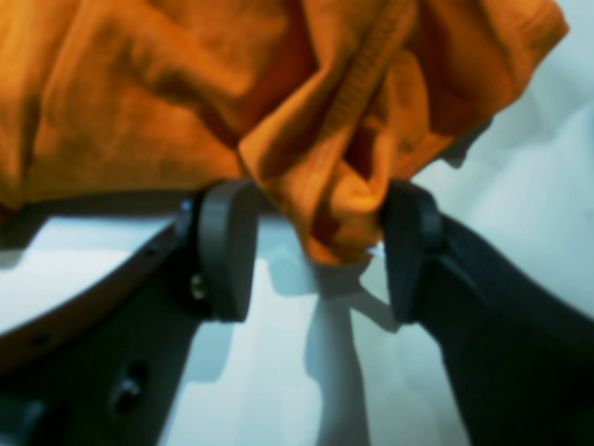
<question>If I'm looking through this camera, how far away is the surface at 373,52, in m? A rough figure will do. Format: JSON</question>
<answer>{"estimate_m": 0.10}</answer>
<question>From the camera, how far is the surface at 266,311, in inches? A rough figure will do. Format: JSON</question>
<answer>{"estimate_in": 6}</answer>
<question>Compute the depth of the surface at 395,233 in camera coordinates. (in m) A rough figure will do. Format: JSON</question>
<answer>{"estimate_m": 0.09}</answer>
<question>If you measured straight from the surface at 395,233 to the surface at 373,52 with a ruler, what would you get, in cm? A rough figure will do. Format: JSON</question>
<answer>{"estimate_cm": 5}</answer>
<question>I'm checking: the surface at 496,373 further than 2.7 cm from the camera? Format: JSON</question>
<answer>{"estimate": true}</answer>
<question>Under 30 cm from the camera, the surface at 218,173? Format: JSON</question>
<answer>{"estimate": true}</answer>
